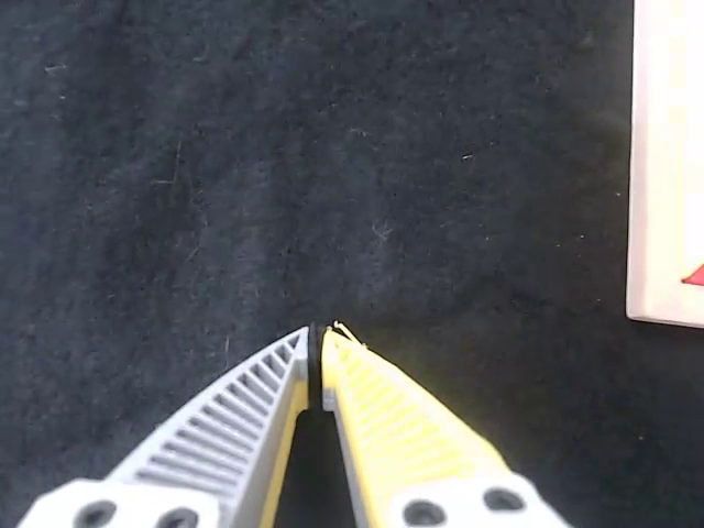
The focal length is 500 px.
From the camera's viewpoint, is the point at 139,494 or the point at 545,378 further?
the point at 545,378

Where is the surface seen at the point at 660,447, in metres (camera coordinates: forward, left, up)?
(0.134, -0.086, -0.051)

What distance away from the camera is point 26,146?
0.475 ft

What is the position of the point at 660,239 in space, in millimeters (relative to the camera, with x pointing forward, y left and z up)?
(137, -87, 5)

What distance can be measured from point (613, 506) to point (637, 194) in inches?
3.33

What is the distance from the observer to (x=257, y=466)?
8.5cm

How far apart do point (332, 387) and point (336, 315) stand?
0.030 m

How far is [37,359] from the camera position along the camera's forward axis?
13.7 cm

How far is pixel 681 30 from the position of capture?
0.470ft

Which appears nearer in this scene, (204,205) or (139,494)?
(139,494)

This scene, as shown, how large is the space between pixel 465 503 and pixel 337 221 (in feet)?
0.283

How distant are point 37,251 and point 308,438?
0.299 feet

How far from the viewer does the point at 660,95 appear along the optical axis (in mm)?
141

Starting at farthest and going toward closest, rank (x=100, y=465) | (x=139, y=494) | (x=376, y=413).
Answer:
(x=100, y=465) → (x=376, y=413) → (x=139, y=494)

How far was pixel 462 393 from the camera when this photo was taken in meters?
0.137

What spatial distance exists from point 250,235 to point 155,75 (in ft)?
0.183

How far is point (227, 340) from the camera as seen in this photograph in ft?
0.451

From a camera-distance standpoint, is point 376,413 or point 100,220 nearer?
point 376,413

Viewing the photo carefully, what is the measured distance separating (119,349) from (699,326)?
0.518 feet

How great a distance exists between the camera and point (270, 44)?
0.148 m

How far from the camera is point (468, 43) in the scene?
148 mm

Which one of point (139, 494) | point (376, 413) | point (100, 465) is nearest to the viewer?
point (139, 494)

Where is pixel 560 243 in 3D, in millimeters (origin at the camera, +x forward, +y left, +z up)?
(141, -62, 4)
